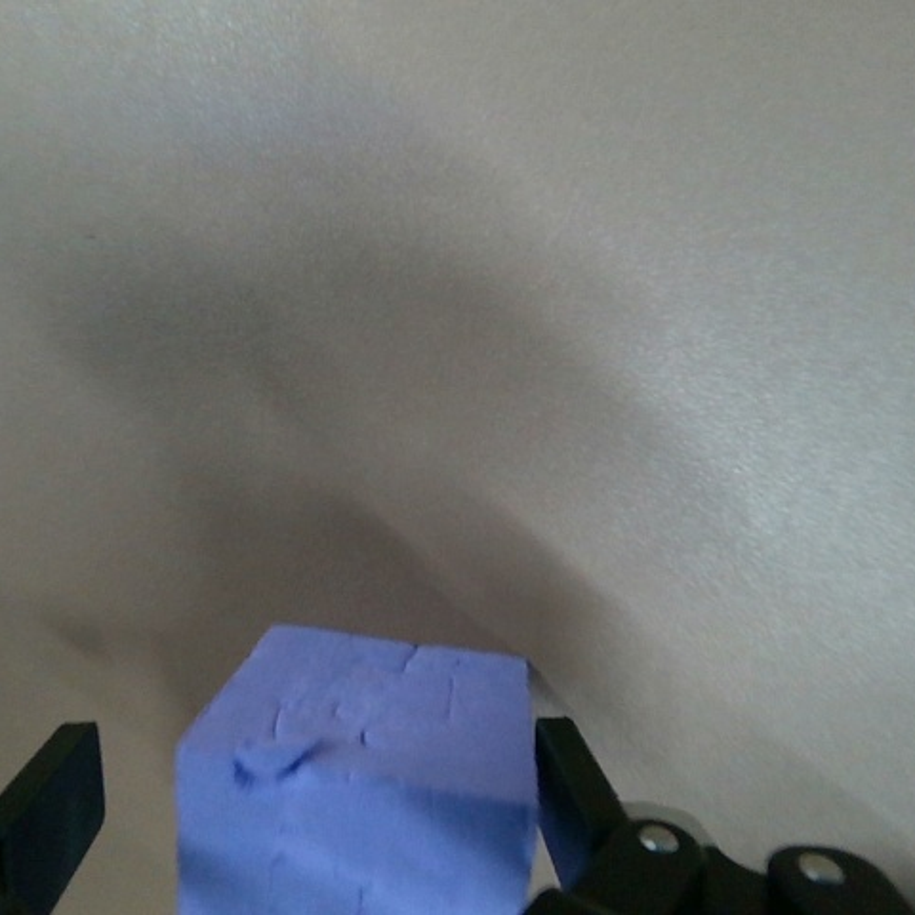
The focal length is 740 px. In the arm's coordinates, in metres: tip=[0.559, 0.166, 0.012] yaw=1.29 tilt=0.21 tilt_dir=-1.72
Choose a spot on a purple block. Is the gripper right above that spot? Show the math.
Purple block: at (365, 784)
Spot straight below the gripper: (320, 729)
Gap right in the image: about 0.020 m
Gap up in the image: about 0.018 m (measured parallel to the ground, though from here the point appears below the landing spot)
Image right, in the arm's axes = (cos(yaw), sin(yaw)) = (cos(1.29), sin(1.29)) = (0.277, 0.961)
Image up, in the arm's axes = (-sin(yaw), cos(yaw)) = (-0.961, 0.277)
Move = gap right * image right + gap up * image up = 0.020 * (0.277, 0.961) + 0.018 * (-0.961, 0.277) = (-0.012, 0.024) m
Goal = tip + move = (0.559, 0.166) + (-0.012, 0.024) = (0.547, 0.190) m
Distance to move = sqrt((-0.012)^2 + 0.024^2) = 0.027 m
Lined up (within 0.02 m)? 0.027 >= 0.02, so no
